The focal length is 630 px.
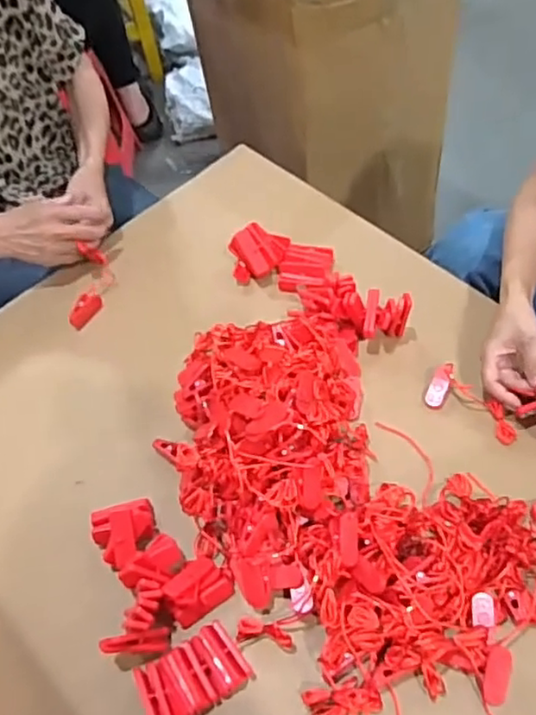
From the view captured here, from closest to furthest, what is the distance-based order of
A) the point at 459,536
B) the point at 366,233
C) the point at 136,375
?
the point at 459,536 < the point at 136,375 < the point at 366,233

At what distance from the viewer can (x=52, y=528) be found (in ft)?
2.171

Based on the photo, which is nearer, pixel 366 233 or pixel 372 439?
pixel 372 439

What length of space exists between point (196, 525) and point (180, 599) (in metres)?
0.091

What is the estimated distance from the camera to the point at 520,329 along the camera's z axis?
655mm

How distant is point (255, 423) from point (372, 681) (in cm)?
26.1

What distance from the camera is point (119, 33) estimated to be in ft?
5.763

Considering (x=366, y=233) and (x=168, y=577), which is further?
(x=366, y=233)

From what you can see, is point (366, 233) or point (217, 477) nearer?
point (217, 477)

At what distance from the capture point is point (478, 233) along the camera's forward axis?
2.628ft

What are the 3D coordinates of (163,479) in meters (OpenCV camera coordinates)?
(-0.112, 0.135, 0.681)

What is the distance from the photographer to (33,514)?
67.5 cm

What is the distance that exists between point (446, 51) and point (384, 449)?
751 mm

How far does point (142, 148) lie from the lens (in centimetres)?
185.4

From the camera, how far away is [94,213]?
2.860 feet

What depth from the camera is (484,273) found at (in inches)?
31.32

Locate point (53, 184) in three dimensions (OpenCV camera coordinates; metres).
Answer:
(-0.319, -0.253, 1.029)

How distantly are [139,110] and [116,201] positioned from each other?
919mm

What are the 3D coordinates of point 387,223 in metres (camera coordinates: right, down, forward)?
(0.240, -0.258, 1.263)

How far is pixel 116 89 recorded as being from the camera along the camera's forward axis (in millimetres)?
1776

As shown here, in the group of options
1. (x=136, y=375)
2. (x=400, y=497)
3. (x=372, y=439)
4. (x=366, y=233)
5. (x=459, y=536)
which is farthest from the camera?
(x=366, y=233)

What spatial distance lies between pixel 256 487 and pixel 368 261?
0.370 metres

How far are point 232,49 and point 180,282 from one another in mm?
476
